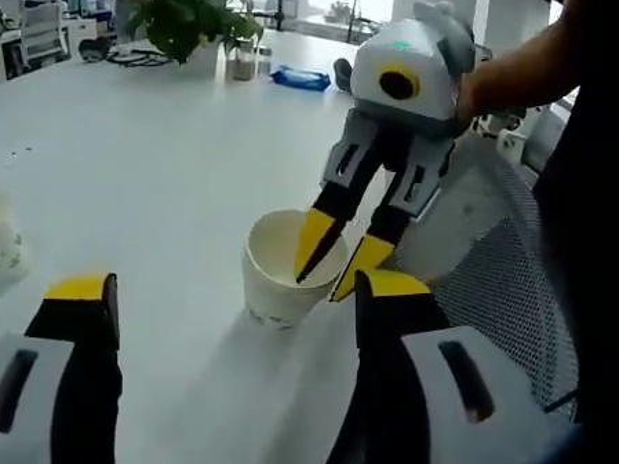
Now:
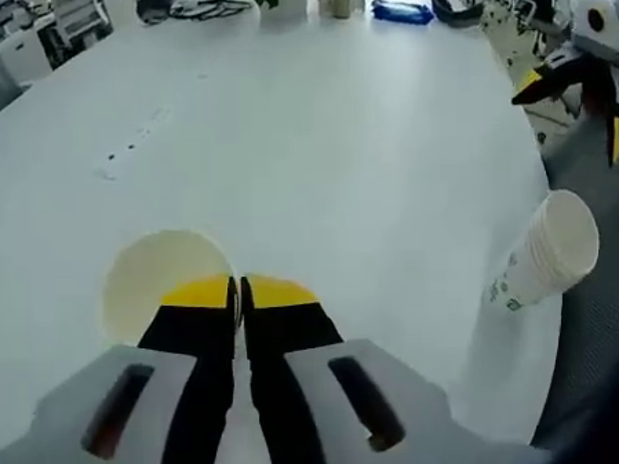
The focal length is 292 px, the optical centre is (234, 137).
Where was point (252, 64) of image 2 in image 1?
[140, 107]
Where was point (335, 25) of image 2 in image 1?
[235, 85]
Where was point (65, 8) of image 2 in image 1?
[32, 29]
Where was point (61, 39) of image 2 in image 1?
[21, 57]
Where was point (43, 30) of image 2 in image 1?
[7, 45]
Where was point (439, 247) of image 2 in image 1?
[211, 260]
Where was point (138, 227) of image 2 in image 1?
[9, 201]
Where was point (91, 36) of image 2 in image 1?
[50, 61]
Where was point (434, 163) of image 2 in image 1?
[244, 198]
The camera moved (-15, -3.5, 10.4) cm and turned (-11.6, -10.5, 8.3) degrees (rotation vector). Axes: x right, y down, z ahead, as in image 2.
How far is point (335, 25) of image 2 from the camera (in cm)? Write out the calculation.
In image 1: (235, 85)
Lens distortion: too large to triangulate
Depth by eye ≈ 66.1 cm
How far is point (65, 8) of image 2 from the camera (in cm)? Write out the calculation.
In image 1: (32, 29)
Lens distortion: too large to triangulate
Depth by eye ≈ 222.6 cm
